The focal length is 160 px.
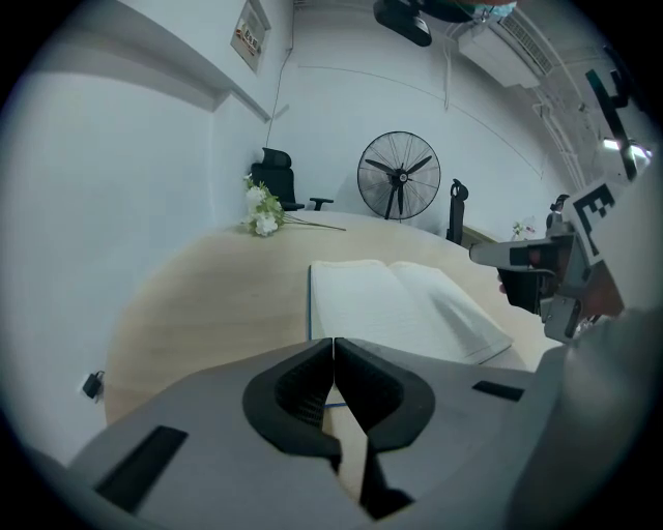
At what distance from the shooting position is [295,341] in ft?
0.485

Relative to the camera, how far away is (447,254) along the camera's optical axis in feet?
1.515

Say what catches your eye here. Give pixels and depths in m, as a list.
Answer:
- black office chair (275, 175): 1.256 m
- pedestal fan (399, 173): 1.214 m

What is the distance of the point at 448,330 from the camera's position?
0.541 feet

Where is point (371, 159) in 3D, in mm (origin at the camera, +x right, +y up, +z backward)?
(354, 886, -1183)

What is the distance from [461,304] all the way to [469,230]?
6.423 ft

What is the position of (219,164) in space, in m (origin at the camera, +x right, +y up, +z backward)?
(-0.722, 0.644, -0.792)

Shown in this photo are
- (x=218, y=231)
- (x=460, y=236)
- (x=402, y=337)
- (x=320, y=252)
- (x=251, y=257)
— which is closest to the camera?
(x=402, y=337)

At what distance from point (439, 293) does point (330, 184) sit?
1.602 meters

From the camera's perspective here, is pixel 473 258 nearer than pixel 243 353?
No

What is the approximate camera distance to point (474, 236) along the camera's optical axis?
4.583 ft

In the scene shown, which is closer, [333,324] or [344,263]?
[333,324]

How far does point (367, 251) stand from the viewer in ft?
1.240

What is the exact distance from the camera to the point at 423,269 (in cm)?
30.8

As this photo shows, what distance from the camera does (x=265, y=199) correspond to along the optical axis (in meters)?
0.360

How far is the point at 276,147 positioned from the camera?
132.9 cm

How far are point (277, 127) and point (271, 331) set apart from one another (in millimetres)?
1844

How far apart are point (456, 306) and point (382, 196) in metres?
1.410
